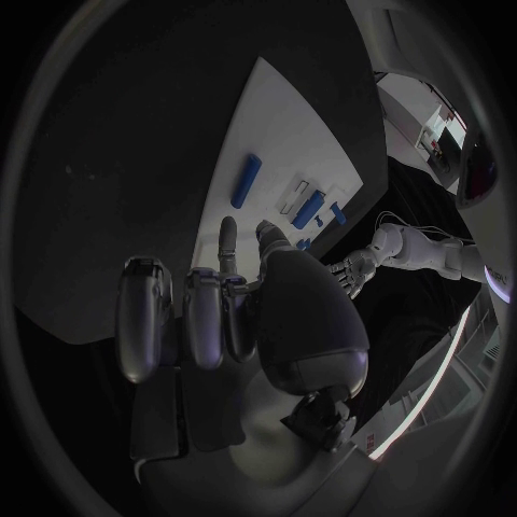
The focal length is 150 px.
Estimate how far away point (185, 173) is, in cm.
11.8
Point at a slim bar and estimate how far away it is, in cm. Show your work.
Position in the image: (247, 180)
Edges: (233, 206), (256, 157)
Size in the image = √((256 − 233)² + (206 − 157)²) = 54 px
Physical size ≈ 4.9 cm
Distance = focal length × physical size ÷ size in the image = 150 × 4.9 ÷ 54 = 13.6 cm
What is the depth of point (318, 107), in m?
0.113
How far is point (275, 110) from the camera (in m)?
0.103
